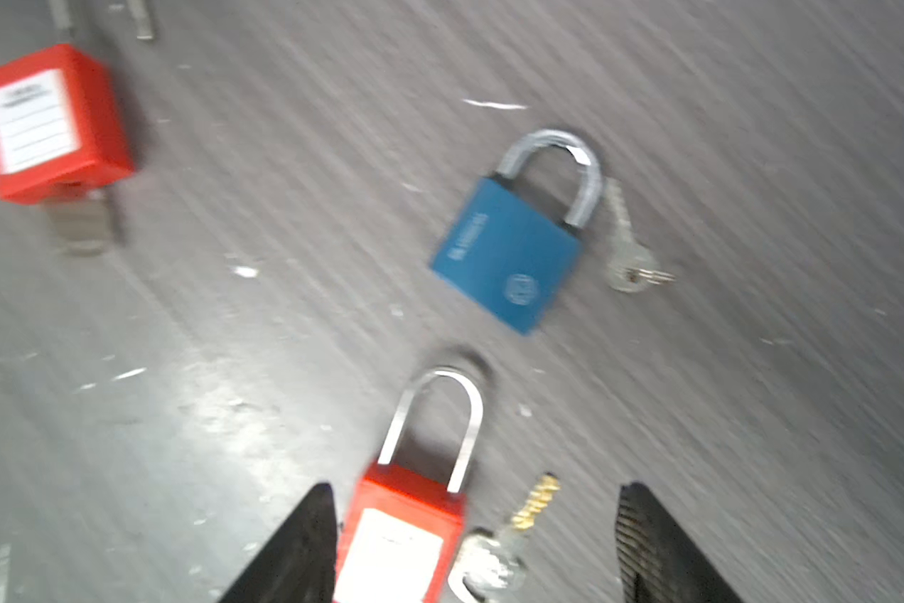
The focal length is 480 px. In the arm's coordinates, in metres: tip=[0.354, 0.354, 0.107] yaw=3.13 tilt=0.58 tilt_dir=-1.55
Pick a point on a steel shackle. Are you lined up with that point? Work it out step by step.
Steel shackle: at (453, 372)
Where the gripper would land: (481, 406)
Gap right in the image: about -0.011 m
Gap up in the image: about 0.012 m
Image right, in the arm's axes = (cos(yaw), sin(yaw)) = (cos(3.13), sin(3.13)) = (-1.000, 0.012)
Image up, in the arm's axes = (-sin(yaw), cos(yaw)) = (-0.012, -1.000)
Move = gap right * image right + gap up * image up = -0.011 * (-1.000, 0.012) + 0.012 * (-0.012, -1.000) = (0.011, -0.012) m
New position = tip + move = (0.354, 0.354) + (0.011, -0.012) = (0.365, 0.342) m
Length of the move = sqrt(0.011^2 + (-0.012)^2) = 0.016 m
Lined up (within 0.02 m)? 0.016 < 0.02, so yes
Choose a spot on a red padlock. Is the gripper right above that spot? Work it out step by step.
Red padlock: at (406, 518)
Where the gripper would land: (481, 406)
Gap right in the image: about -0.026 m
Gap up in the image: about -0.032 m
Image right, in the arm's axes = (cos(yaw), sin(yaw)) = (cos(3.13), sin(3.13)) = (-1.000, 0.012)
Image up, in the arm's axes = (-sin(yaw), cos(yaw)) = (-0.012, -1.000)
Move = gap right * image right + gap up * image up = -0.026 * (-1.000, 0.012) + (-0.032) * (-0.012, -1.000) = (0.026, 0.032) m
New position = tip + move = (0.354, 0.354) + (0.026, 0.032) = (0.380, 0.386) m
Length of the move = sqrt(0.026^2 + 0.032^2) = 0.041 m
Lined up (within 0.02 m)? 0.041 >= 0.02, so no
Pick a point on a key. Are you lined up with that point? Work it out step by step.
Key: at (486, 577)
Where the gripper would land: (481, 406)
Gap right in the image: about 0.002 m
Gap up in the image: about -0.061 m
Image right, in the arm's axes = (cos(yaw), sin(yaw)) = (cos(3.13), sin(3.13)) = (-1.000, 0.012)
Image up, in the arm's axes = (-sin(yaw), cos(yaw)) = (-0.012, -1.000)
Move = gap right * image right + gap up * image up = 0.002 * (-1.000, 0.012) + (-0.061) * (-0.012, -1.000) = (-0.001, 0.061) m
New position = tip + move = (0.354, 0.354) + (-0.001, 0.061) = (0.353, 0.415) m
Length of the move = sqrt((-0.001)^2 + 0.061^2) = 0.061 m
Lined up (within 0.02 m)? 0.061 >= 0.02, so no
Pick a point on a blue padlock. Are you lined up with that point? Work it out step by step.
Blue padlock: at (505, 257)
Where the gripper would land: (481, 406)
Gap right in the image: about 0.008 m
Gap up in the image: about 0.051 m
Image right, in the arm's axes = (cos(yaw), sin(yaw)) = (cos(3.13), sin(3.13)) = (-1.000, 0.012)
Image up, in the arm's axes = (-sin(yaw), cos(yaw)) = (-0.012, -1.000)
Move = gap right * image right + gap up * image up = 0.008 * (-1.000, 0.012) + 0.051 * (-0.012, -1.000) = (-0.009, -0.051) m
New position = tip + move = (0.354, 0.354) + (-0.009, -0.051) = (0.345, 0.303) m
Length of the move = sqrt((-0.009)^2 + (-0.051)^2) = 0.052 m
Lined up (within 0.02 m)? 0.052 >= 0.02, so no
